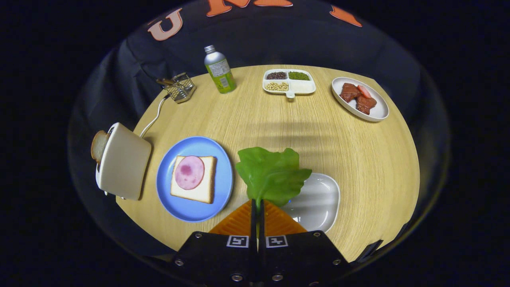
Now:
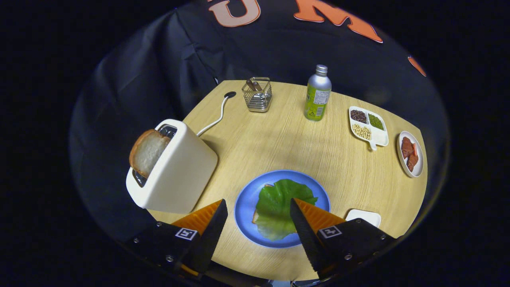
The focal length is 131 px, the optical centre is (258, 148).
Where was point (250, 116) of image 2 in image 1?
[177, 107]
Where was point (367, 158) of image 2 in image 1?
[286, 108]
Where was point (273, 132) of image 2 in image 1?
[190, 113]
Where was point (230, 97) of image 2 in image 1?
[167, 98]
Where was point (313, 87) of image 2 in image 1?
[206, 64]
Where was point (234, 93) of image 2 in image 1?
[169, 93]
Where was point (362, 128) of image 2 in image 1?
[279, 84]
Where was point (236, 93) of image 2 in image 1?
[171, 93]
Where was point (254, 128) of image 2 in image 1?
[177, 115]
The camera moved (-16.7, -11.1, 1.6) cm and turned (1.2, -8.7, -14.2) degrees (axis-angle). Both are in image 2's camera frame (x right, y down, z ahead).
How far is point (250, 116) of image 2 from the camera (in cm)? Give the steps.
In image 1: (177, 107)
Lens distortion: too large to triangulate
Estimated depth ≈ 43.9 cm
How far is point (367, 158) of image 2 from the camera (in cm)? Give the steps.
In image 1: (286, 108)
Lens distortion: too large to triangulate
Estimated depth ≈ 27.5 cm
